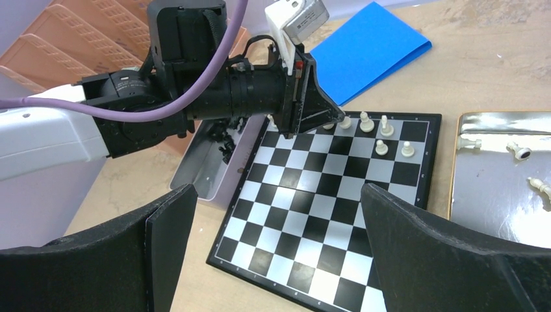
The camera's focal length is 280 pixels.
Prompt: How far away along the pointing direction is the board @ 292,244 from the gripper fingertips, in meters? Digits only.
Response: 0.068

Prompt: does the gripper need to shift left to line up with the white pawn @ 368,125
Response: no

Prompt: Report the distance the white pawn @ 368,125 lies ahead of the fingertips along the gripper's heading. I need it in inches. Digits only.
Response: 8.3

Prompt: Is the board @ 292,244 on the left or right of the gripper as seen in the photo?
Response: right

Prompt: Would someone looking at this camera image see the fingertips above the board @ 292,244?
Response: yes

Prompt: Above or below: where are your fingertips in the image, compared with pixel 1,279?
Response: above

